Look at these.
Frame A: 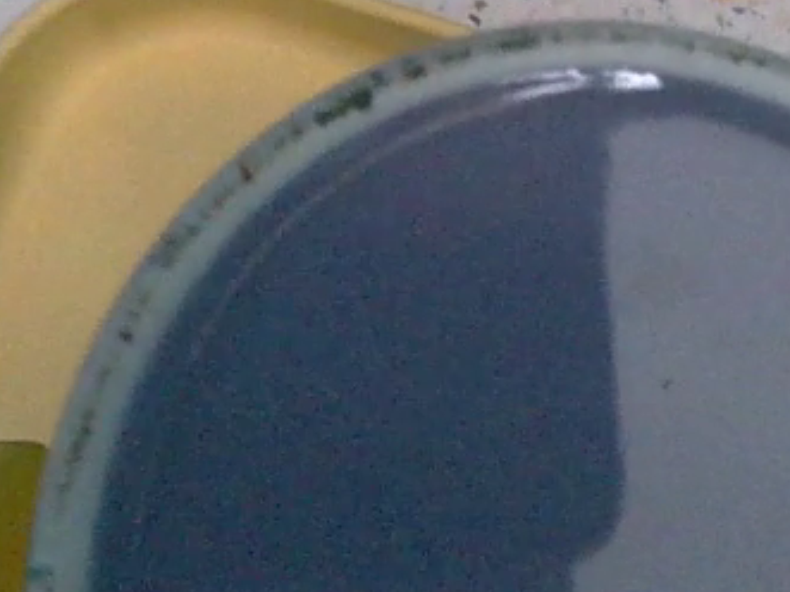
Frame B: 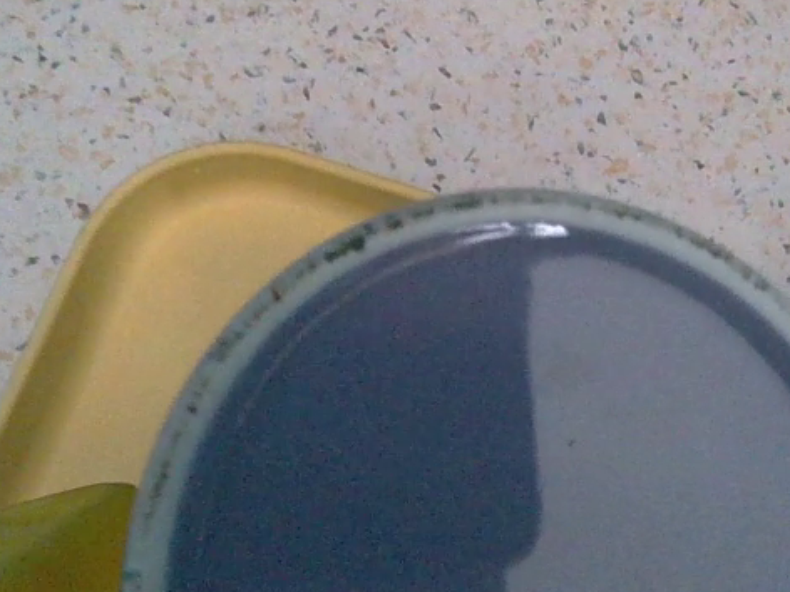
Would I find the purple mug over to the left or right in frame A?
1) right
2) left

1

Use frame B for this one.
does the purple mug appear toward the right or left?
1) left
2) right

2

